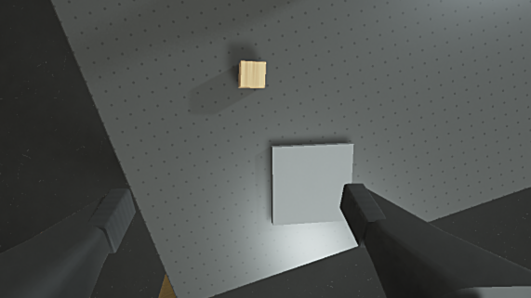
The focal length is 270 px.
Operator: Please check if the fingers are aligned to the block near (252, 74) within 3 centimeters. Answer yes or no.
Robot: Yes.
Operator: Which way is the tile near (309, 182), left or right of the gripper jaws?
Robot: Right for the tile near (309, 182).
Operator: wrist camera: gripper needs up or down to point at the spot at (204, 251)?
Robot: That's a move down.
Operator: Does aligning the hand with the spot at (204, 251) involve moving right? Answer yes or no.
Robot: No.
